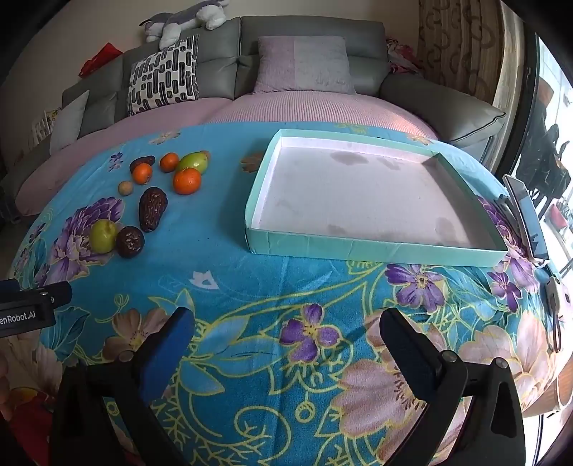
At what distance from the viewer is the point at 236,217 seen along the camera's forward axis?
231 mm

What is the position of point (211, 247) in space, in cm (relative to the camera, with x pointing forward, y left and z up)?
(20.2, 7.1, -0.1)

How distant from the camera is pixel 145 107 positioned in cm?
71.0

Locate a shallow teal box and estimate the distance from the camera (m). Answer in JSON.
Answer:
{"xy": [376, 247], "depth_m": 0.171}

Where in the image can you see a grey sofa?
[310,26]

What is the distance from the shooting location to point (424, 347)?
0.067 meters

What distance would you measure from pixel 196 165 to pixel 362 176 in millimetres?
236

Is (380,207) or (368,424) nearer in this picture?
(368,424)

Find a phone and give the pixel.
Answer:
[528, 215]

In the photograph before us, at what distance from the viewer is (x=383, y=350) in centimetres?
13.4

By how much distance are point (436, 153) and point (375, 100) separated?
525mm

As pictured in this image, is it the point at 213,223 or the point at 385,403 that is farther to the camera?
the point at 213,223

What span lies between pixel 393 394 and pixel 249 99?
0.843m

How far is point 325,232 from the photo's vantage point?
21.1cm

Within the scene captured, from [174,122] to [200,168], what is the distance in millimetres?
467

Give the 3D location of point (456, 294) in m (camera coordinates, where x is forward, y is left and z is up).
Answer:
(0.158, -0.162, -0.046)

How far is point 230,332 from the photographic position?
0.481 ft

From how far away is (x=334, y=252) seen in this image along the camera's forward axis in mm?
182

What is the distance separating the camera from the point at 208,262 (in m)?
0.190

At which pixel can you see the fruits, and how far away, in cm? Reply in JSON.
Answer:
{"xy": [154, 194], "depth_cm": 22.4}

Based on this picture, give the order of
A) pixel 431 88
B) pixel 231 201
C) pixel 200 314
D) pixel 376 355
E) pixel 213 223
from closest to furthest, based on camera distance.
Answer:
pixel 376 355 < pixel 200 314 < pixel 213 223 < pixel 231 201 < pixel 431 88
